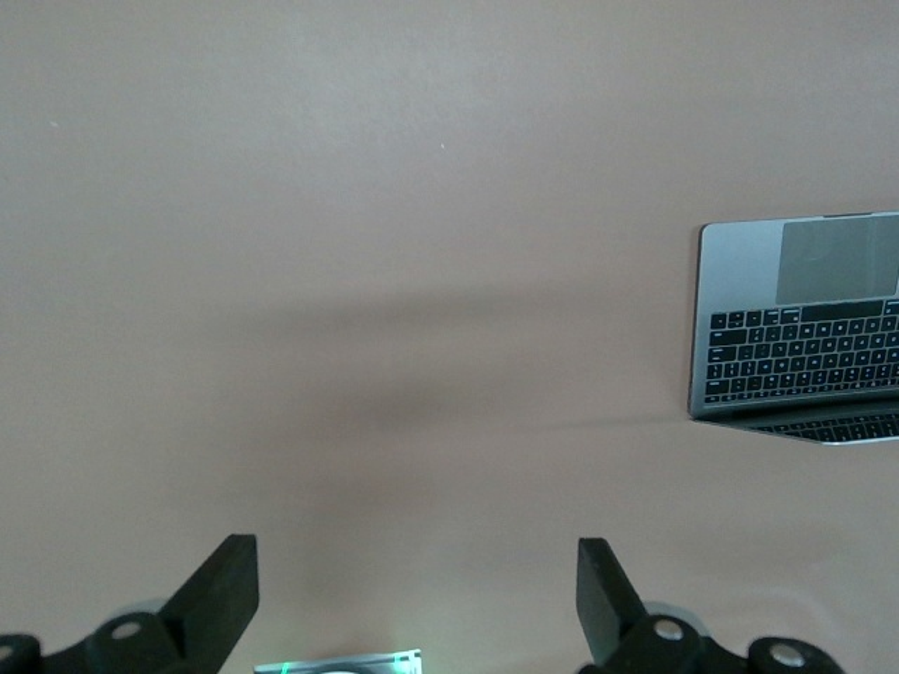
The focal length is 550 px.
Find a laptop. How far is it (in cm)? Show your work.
Position in the image: (797, 298)
Edges: (793, 218), (793, 435)
Apparent span = 435 − 218 = 217 px
Real span ≈ 22.1 cm
Depth = focal length × real span / apparent span = 550 × 22.1 / 217 = 56.0 cm
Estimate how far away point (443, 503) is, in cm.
59.1
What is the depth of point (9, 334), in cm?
49.6
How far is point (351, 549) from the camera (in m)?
0.60
